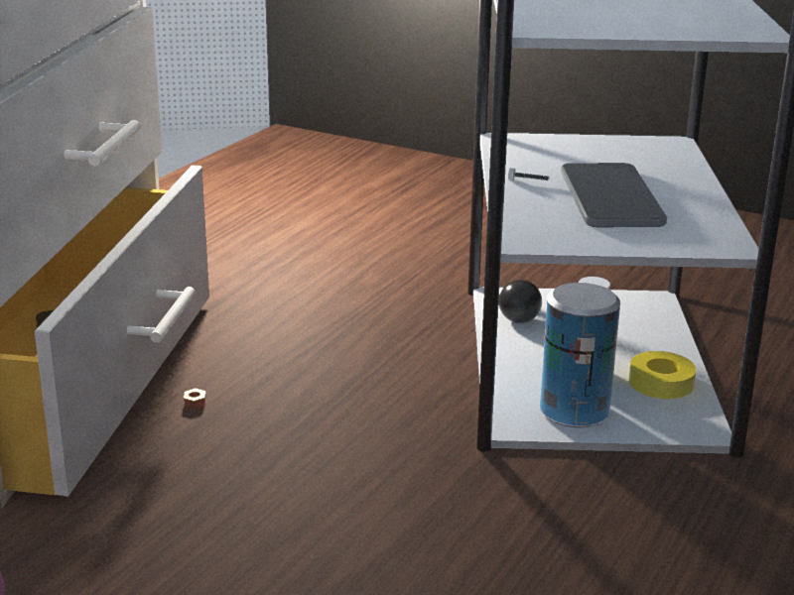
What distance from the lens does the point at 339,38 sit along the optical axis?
74.93 inches

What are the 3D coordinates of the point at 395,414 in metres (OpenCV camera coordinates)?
(-0.001, 0.111, 1.202)

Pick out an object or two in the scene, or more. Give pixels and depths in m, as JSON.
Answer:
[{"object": "nut", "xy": [195, 399], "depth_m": 1.202}, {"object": "phone", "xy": [612, 195], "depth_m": 1.172}]

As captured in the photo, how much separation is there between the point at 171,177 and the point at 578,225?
32.64 inches

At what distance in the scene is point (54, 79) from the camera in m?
1.06

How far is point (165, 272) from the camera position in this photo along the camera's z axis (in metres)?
1.25

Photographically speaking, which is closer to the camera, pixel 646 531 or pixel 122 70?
pixel 646 531

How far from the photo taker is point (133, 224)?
137.3 cm

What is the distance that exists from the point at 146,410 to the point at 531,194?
42.1 cm

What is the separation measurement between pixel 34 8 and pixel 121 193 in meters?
0.37

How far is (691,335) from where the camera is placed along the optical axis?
1.34 m

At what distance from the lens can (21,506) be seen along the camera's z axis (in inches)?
41.62

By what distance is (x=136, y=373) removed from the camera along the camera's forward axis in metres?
1.19

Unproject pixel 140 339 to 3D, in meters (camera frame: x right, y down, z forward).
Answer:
(-0.244, 0.040, 1.195)

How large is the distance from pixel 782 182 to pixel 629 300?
1.333 feet

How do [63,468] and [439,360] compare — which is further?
[439,360]

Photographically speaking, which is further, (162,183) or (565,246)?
(162,183)

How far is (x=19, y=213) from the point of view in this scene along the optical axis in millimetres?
1015
